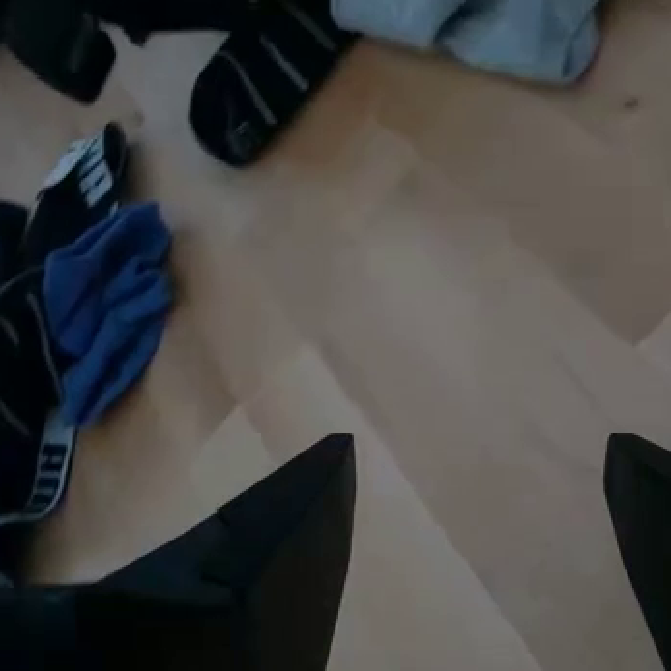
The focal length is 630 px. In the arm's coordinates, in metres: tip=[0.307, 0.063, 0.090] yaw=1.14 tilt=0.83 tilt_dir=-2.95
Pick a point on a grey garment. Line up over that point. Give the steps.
Grey garment: at (528, 39)
Where the gripper would land: (628, 490)
Offset right in the image ~ -0.015 m
Offset up in the image ~ 0.156 m
Image right, in the arm's axes = (cos(yaw), sin(yaw)) = (cos(1.14), sin(1.14)) = (0.418, 0.909)
Image up, in the arm's axes = (-sin(yaw), cos(yaw)) = (-0.909, 0.418)
Move = offset right * image right + offset up * image up = -0.015 * (0.418, 0.909) + 0.156 * (-0.909, 0.418) = (-0.148, 0.052) m
New position = tip + move = (0.307, 0.063) + (-0.148, 0.052) = (0.159, 0.115) m
Distance to move = sqrt((-0.148)**2 + 0.052**2) = 0.157 m
Already lined up (within 0.02 m)? 0.157 >= 0.02, so no
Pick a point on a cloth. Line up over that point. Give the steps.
Cloth: at (103, 283)
Where the gripper would land: (628, 490)
Offset right in the image ~ -0.224 m
Offset up in the image ~ 0.102 m
Image right, in the arm's axes = (cos(yaw), sin(yaw)) = (cos(1.14), sin(1.14)) = (0.418, 0.909)
Image up, in the arm's axes = (-sin(yaw), cos(yaw)) = (-0.909, 0.418)
Move = offset right * image right + offset up * image up = -0.224 * (0.418, 0.909) + 0.102 * (-0.909, 0.418) = (-0.186, -0.161) m
New position = tip + move = (0.307, 0.063) + (-0.186, -0.161) = (0.121, -0.098) m
Distance to move = sqrt((-0.186)**2 + (-0.161)**2) = 0.246 m
Already lined up (within 0.02 m)? 0.246 >= 0.02, so no
